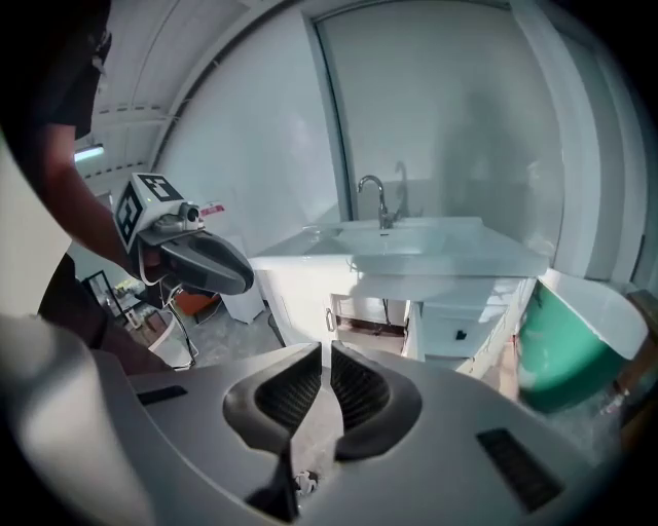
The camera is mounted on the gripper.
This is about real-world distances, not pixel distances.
The spot at pixel column 358, row 267 lies at a distance from the spot at pixel column 213, row 162 of about 1596 millimeters.
The spot at pixel column 256, row 170 lies at a distance from the spot at pixel column 234, row 221 of about 520 millimeters.
The spot at pixel column 299, row 246 lies at a distance from the spot at pixel column 293, row 309 of about 283 millimeters.
The distance between the camera and the spot at pixel column 293, row 309 comes out to 634 millimeters.
The scene depth at the spot at pixel column 437, row 213 is 754 millimeters.
